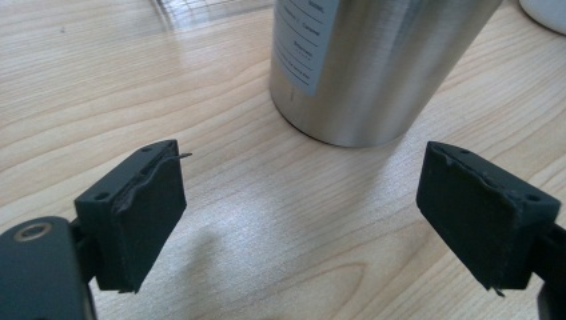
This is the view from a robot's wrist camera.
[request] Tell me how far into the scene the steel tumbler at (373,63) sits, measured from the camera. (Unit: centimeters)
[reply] 10.5 centimeters
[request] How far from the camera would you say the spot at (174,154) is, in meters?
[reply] 0.093 meters
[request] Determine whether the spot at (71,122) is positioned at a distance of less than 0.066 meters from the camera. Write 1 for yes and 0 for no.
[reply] 0
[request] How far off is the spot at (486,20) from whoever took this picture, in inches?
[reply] 4.0 inches
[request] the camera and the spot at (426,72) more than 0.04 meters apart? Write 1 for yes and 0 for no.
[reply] 1
